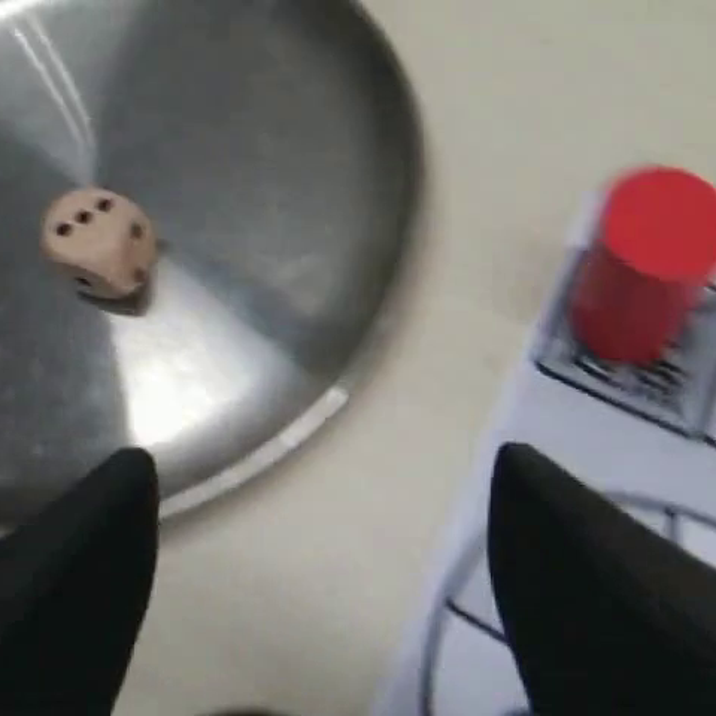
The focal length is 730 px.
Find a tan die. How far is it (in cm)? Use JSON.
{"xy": [97, 234], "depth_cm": 24.6}
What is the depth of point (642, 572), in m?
0.078
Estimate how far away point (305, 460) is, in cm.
23.7
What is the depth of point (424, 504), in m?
0.226
